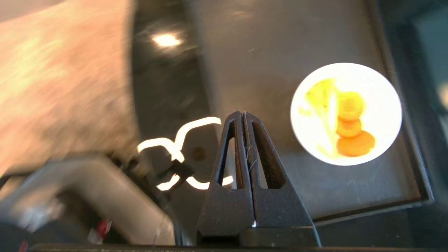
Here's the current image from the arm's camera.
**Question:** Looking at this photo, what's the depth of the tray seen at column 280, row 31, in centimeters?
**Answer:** It's 31.8 centimeters away.

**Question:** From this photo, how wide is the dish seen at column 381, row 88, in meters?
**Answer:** Around 0.127 meters, I'd say.

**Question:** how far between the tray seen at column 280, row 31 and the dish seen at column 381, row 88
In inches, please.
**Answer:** Roughly 5.9 inches in a straight line.

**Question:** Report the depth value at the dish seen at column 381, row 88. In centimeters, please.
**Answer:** 26.5 centimeters from the camera.

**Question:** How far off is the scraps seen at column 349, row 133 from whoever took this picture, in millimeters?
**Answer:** About 287 millimeters from the camera.

